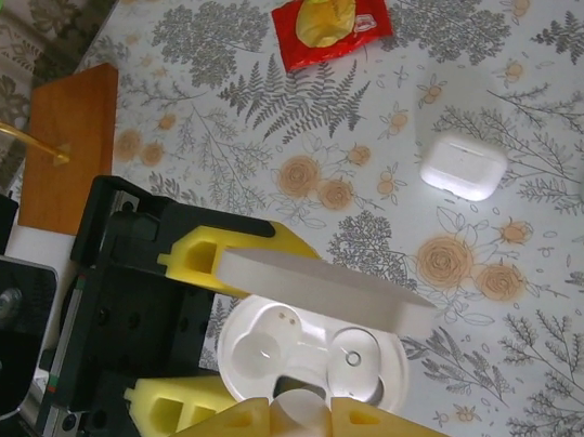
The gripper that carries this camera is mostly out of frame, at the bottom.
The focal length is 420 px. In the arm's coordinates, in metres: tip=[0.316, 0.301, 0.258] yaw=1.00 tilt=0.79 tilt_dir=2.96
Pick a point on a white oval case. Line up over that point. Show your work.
White oval case: pixel (463, 166)
Going straight down, the gripper lands at: (299, 420)
Offset right in the picture ≈ 0.052 m
Offset up in the picture ≈ 0.158 m
Picture right, in the arm's axes = (cos(yaw), sin(yaw)) = (cos(1.00), sin(1.00)) = (0.540, 0.841)
Picture up, in the arm's axes = (-sin(yaw), cos(yaw)) = (-0.841, 0.540)
Move = offset right × picture right + offset up × picture up = 0.052 × (0.540, 0.841) + 0.158 × (-0.841, 0.540) = (-0.105, 0.129) m
Target = tip + move = (0.316, 0.301) + (-0.105, 0.129) = (0.211, 0.430) m
Distance to move = √((-0.105)² + 0.129²) = 0.166 m
Lined up to begin with (within 0.02 m)? 0.166 ≥ 0.02, so no
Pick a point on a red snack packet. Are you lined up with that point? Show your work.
Red snack packet: pixel (332, 27)
Going straight down, the gripper lands at: (299, 420)
Offset right in the picture ≈ -0.041 m (measured in the arm's xy plane; from this camera angle, the point appears right of the landing spot)
Offset up in the picture ≈ 0.319 m
Picture right, in the arm's axes = (cos(yaw), sin(yaw)) = (cos(1.00), sin(1.00)) = (0.540, 0.841)
Picture up, in the arm's axes = (-sin(yaw), cos(yaw)) = (-0.841, 0.540)
Move = offset right × picture right + offset up × picture up = -0.041 × (0.540, 0.841) + 0.319 × (-0.841, 0.540) = (-0.290, 0.138) m
Target = tip + move = (0.316, 0.301) + (-0.290, 0.138) = (0.026, 0.439) m
Distance to move = √((-0.290)² + 0.138²) = 0.321 m
Lined up (within 0.02 m)? 0.321 ≥ 0.02, so no
